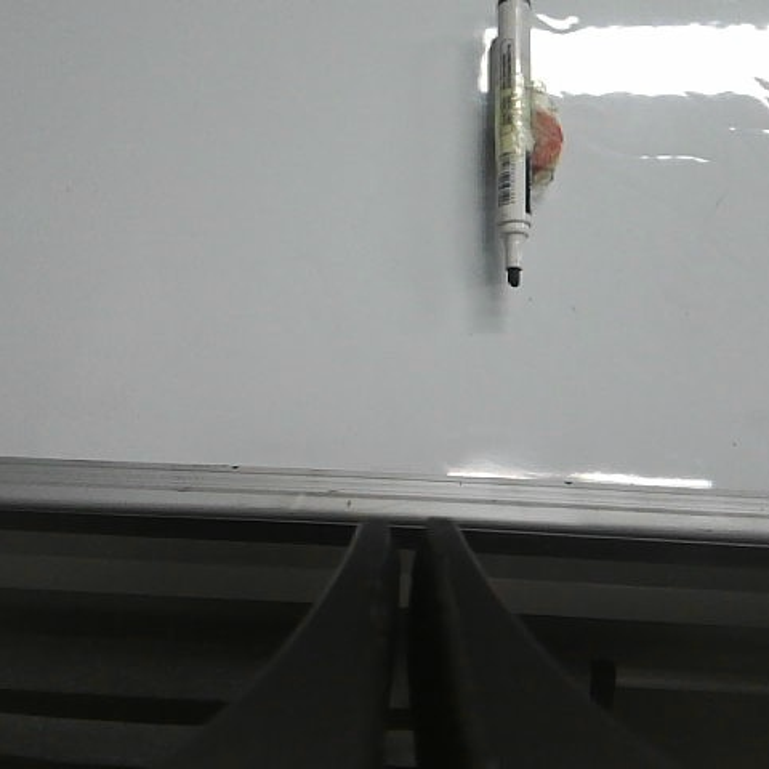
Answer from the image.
### Would panning the wrist camera slightly left bring the ledge at (218,483) nearer the image centre?
Yes.

### Looking at this photo, which side of the black-tipped marker at (513,152) holds the ledge at (218,483), left or right?
Left.

### If the image were mistakenly rotated 180 degrees, which side of centre would the black-tipped marker at (513,152) land on, left or right?
Left.

